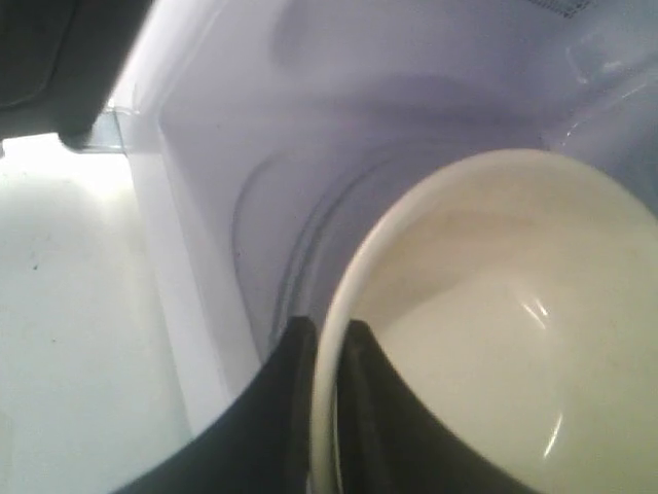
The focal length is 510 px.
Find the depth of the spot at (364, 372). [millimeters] 91 mm.
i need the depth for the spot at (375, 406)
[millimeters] 81 mm.
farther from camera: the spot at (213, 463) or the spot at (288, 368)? The spot at (288, 368).
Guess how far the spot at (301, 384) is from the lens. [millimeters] 87 mm.
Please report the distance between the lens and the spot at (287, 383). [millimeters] 86 mm.
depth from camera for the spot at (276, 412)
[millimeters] 78 mm.
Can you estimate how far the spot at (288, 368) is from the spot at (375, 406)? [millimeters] 18 mm.
